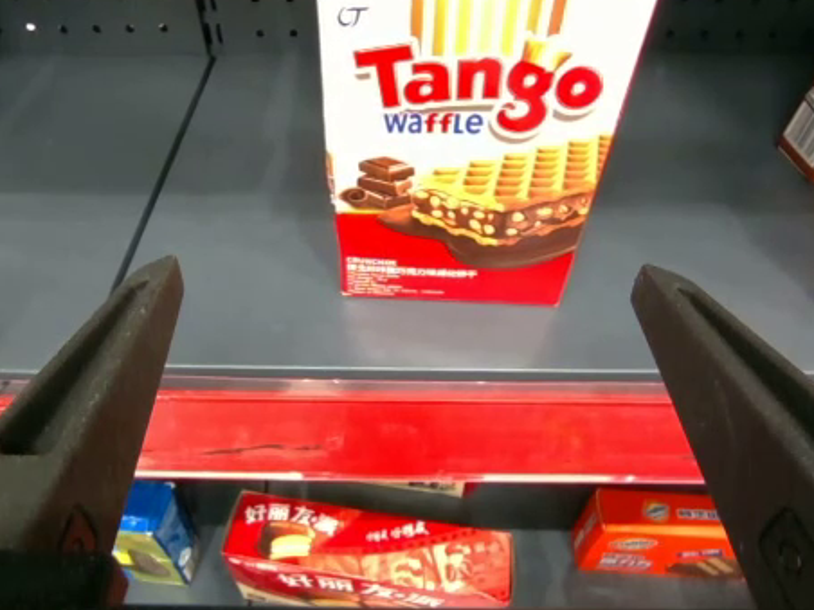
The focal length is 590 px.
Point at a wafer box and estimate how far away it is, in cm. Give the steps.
Pixel: (488, 135)
Opposite edges: (326, 139), (613, 139)
Size in the image = 613 − 326 = 287 px
Physical size ≈ 9.7 cm
Distance from the camera = focal length × physical size ÷ size in the image = 590 × 9.7 ÷ 287 = 19.9 cm
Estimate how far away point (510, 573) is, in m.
0.466
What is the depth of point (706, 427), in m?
0.097
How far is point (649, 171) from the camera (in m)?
0.321
